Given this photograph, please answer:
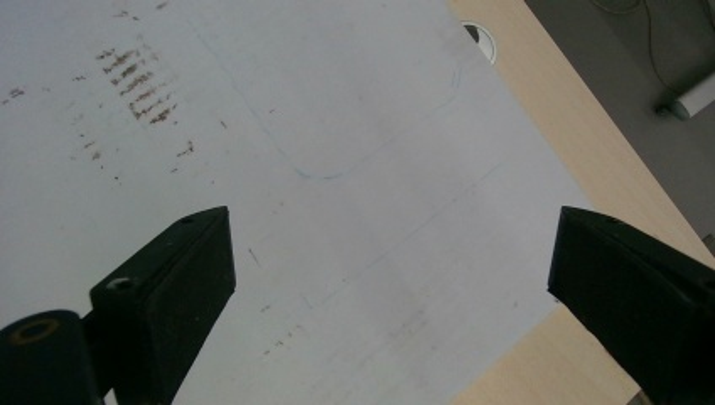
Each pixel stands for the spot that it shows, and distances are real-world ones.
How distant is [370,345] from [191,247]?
23.7 centimetres

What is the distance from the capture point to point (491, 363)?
0.975ft

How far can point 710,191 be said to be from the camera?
113.6 centimetres

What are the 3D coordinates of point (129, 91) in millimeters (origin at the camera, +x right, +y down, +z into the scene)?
(-179, -86, 285)

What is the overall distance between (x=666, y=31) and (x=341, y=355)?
1.538m

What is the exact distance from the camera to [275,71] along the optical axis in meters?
0.304

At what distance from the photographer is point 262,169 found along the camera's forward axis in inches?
11.47

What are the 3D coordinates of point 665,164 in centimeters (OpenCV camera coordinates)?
(95.7, -11.6, 112.8)

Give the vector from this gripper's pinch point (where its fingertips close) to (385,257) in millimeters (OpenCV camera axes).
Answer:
(14, 38, 184)

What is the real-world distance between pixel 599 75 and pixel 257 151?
1241mm

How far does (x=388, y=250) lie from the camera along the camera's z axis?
297 mm

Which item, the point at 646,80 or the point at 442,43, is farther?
the point at 646,80

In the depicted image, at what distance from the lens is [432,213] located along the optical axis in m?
0.307

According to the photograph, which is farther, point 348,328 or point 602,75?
point 602,75

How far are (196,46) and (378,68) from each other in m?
0.152

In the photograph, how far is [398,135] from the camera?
0.311 meters

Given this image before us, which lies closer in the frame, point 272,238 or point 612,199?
point 272,238

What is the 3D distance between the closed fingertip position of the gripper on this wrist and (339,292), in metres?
0.188

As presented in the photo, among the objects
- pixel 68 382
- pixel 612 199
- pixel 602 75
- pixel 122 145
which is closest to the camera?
pixel 68 382

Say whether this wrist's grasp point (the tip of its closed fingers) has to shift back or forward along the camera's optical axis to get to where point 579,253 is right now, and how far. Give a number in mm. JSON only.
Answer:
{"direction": "back", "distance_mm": 29}

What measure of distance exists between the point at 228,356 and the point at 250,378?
0.023 meters

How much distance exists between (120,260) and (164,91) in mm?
134

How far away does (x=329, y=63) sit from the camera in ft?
1.023

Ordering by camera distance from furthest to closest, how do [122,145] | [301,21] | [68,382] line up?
[301,21] → [122,145] → [68,382]

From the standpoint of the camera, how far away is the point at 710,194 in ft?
3.722

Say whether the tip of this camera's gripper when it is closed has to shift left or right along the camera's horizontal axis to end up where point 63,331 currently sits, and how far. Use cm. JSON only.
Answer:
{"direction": "left", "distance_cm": 5.6}

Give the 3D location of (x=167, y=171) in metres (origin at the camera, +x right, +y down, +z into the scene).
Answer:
(-0.145, -0.024, 0.281)
